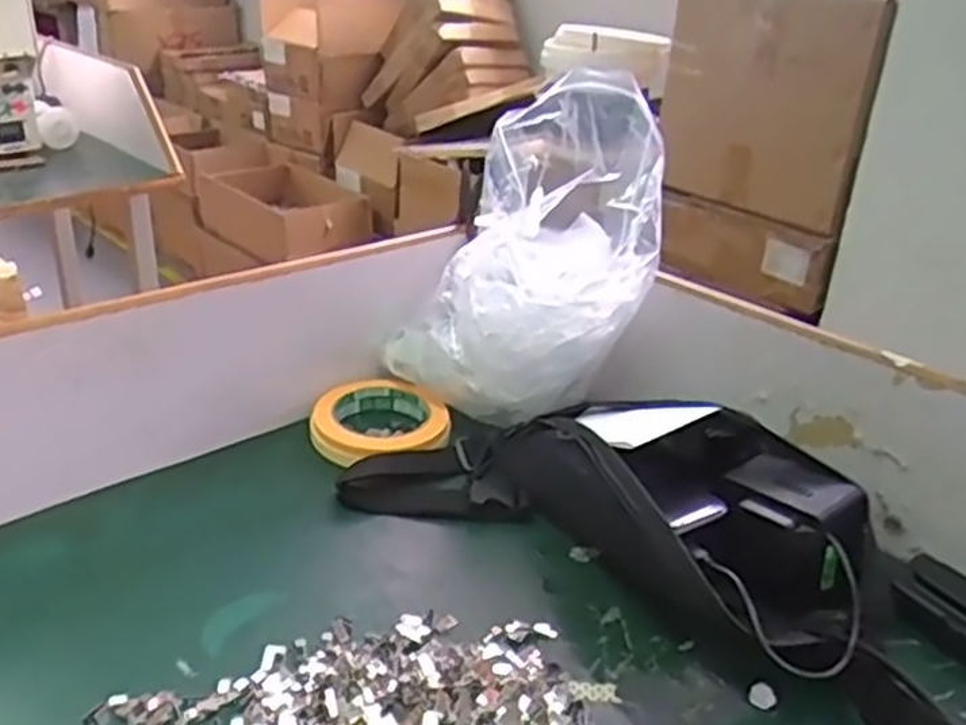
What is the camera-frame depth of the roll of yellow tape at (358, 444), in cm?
72.7
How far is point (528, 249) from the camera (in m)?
0.64
